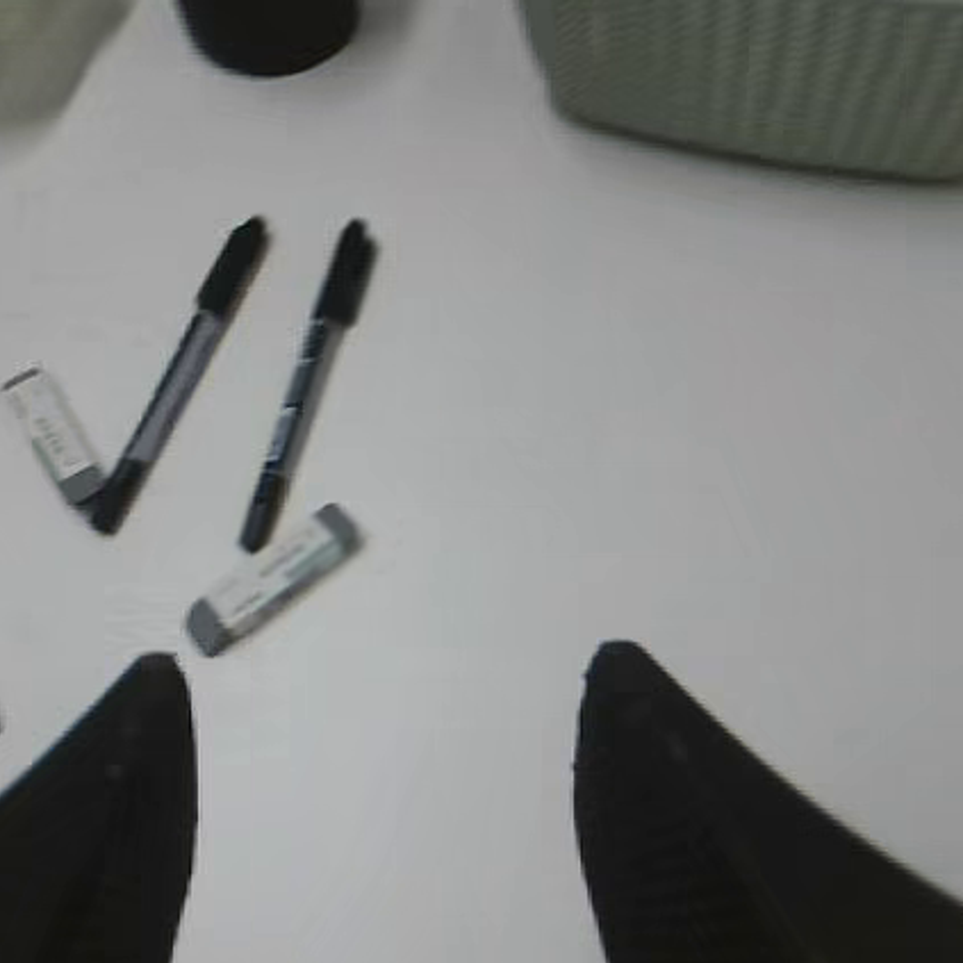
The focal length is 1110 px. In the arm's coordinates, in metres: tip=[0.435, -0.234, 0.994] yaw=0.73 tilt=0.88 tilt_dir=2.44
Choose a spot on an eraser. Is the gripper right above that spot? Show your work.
Eraser: at (272, 579)
Where the gripper would land: (499, 911)
Offset right in the image: about -0.064 m
Offset up in the image: about 0.096 m
Image right, in the arm's axes = (cos(yaw), sin(yaw)) = (cos(0.73), sin(0.73)) = (0.745, 0.667)
Image up, in the arm's axes = (-sin(yaw), cos(yaw)) = (-0.667, 0.745)
Move = offset right * image right + offset up * image up = -0.064 * (0.745, 0.667) + 0.096 * (-0.667, 0.745) = (-0.112, 0.029) m
Goal = tip + move = (0.435, -0.234) + (-0.112, 0.029) = (0.323, -0.205) m
Length of the move = sqrt((-0.112)^2 + 0.029^2) = 0.116 m
Lined up (within 0.02 m)? 0.116 >= 0.02, so no
